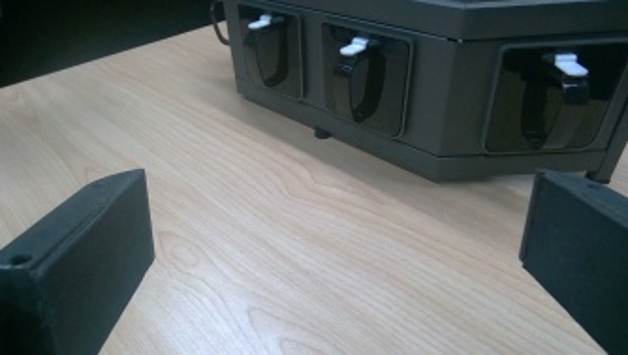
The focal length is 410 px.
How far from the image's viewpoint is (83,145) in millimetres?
449

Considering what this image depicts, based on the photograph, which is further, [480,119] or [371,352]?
[480,119]

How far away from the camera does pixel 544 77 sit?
297 millimetres

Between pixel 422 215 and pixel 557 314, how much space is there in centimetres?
11.5

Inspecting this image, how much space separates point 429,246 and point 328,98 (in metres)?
0.170

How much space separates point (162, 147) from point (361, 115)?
0.221m

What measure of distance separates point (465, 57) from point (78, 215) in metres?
0.293

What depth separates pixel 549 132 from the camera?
299mm

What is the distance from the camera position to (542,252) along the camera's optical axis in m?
0.090

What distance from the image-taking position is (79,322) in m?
0.070

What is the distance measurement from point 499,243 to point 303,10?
0.255m

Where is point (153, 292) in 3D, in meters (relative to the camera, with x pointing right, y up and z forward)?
(-0.111, -0.079, 0.281)

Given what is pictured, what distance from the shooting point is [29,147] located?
0.450 metres

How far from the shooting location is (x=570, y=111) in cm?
27.8

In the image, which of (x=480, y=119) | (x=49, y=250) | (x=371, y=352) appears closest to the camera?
(x=49, y=250)

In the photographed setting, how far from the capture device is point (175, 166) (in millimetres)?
409

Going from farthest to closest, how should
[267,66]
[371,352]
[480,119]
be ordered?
[267,66]
[480,119]
[371,352]

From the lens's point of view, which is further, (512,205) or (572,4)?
(512,205)

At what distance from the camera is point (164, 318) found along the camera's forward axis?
265mm

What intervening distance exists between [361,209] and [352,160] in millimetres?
73

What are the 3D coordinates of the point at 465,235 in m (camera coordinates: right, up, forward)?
(0.117, -0.045, 0.323)

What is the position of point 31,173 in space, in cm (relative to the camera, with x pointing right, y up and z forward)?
(-29.0, 0.4, 40.8)

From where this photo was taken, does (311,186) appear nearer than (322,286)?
No
